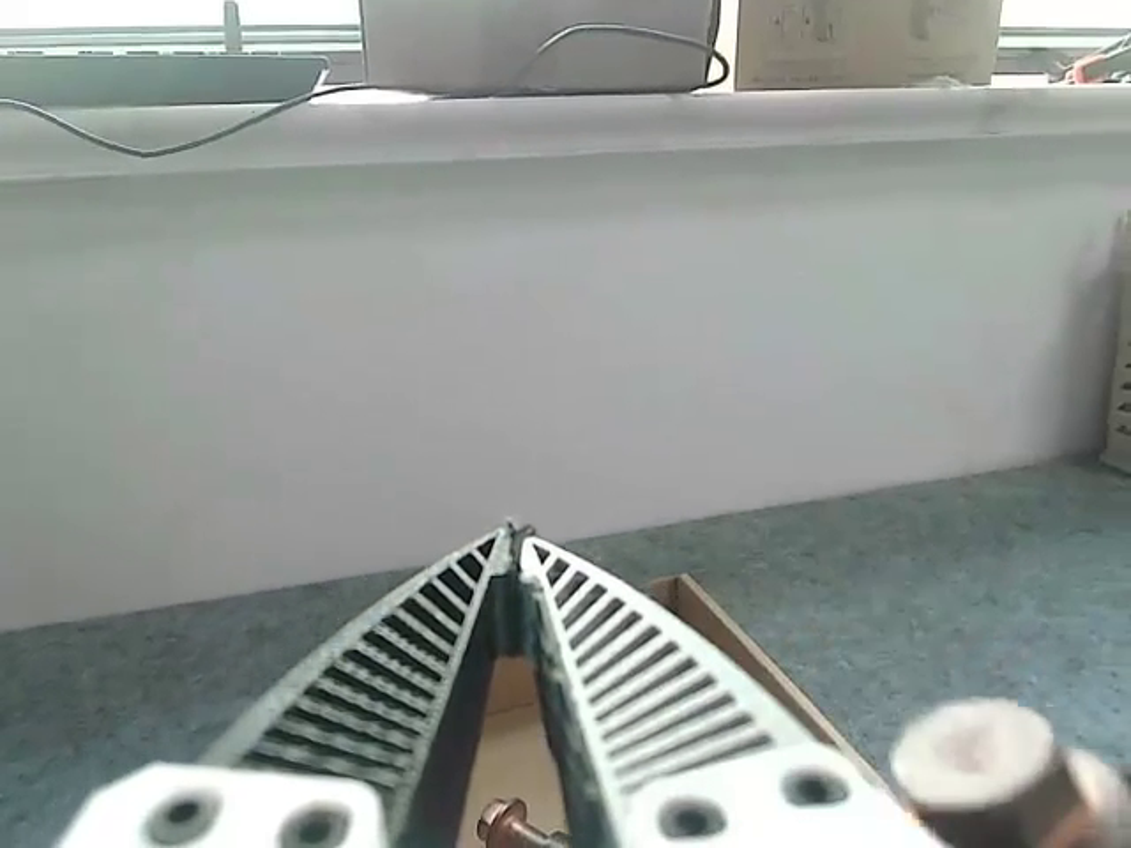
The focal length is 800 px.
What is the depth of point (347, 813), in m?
0.068
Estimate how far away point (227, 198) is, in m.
0.417
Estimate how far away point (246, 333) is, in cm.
44.1
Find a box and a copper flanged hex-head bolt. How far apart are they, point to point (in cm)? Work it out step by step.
Box: pixel (796, 43), depth ≈ 52.9 cm
Copper flanged hex-head bolt: pixel (500, 822), depth ≈ 28.6 cm
Offset in the image plane ≈ 43.1 cm
Depth offset = 52.9 − 28.6 = 24.3 cm
Straight-line distance = √(offset in the image plane² + depth offset²) = √(43.1² + 24.3²) = 49.5 cm
